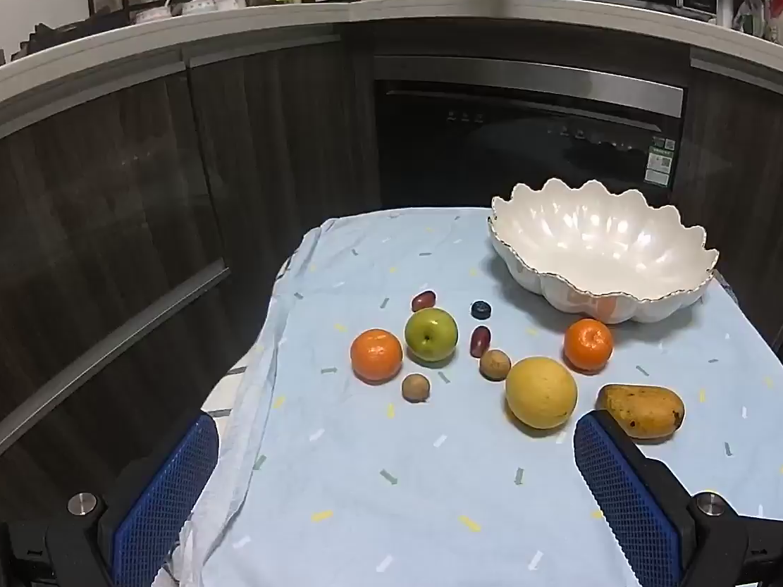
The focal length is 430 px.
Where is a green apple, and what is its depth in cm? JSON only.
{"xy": [430, 330], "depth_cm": 37.3}
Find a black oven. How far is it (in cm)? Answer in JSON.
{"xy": [465, 130], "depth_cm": 76.3}
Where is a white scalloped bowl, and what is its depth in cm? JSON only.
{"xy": [610, 257], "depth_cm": 52.0}
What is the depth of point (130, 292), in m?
0.52
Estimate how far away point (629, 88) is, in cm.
56.5
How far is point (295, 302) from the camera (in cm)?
46.4
